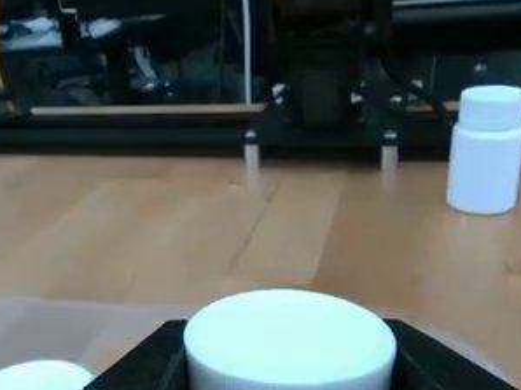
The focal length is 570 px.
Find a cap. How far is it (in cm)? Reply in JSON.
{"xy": [291, 348], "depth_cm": 9.2}
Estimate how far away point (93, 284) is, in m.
0.316
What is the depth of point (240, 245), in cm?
34.2
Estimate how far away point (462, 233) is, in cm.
33.1
